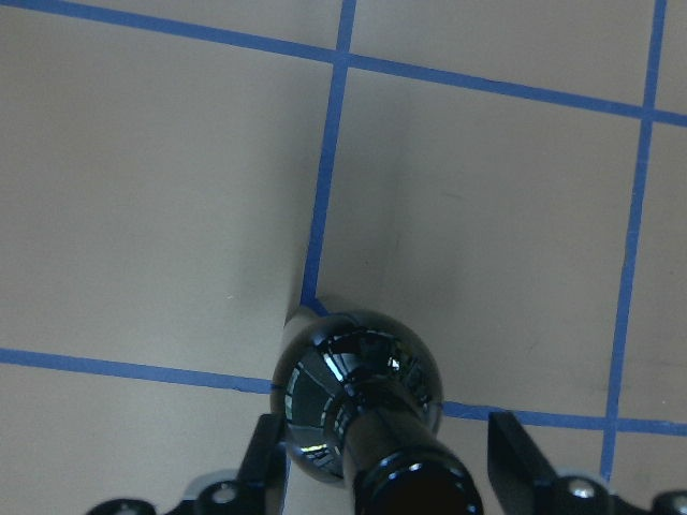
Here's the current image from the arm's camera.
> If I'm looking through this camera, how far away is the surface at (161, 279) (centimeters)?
34.2 centimeters
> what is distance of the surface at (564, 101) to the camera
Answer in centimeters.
37.6 centimeters
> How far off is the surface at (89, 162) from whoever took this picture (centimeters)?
33.7 centimeters
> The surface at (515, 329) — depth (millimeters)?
371 millimeters
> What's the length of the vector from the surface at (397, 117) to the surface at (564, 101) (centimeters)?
12.9 centimeters
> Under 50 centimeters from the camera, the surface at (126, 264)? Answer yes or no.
yes
